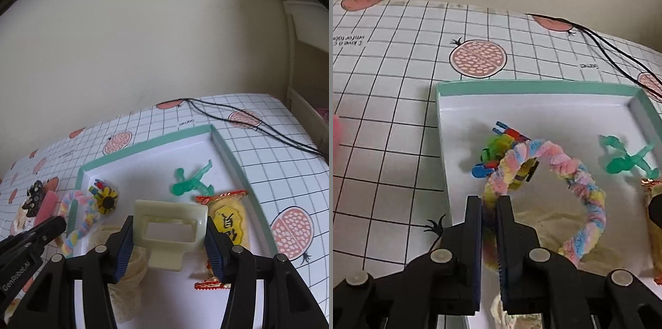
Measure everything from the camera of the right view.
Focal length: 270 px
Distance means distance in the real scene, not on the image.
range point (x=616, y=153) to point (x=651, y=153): 2 inches
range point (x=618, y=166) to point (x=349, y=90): 10 inches
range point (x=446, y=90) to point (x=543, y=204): 5 inches
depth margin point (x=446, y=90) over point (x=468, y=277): 6 inches
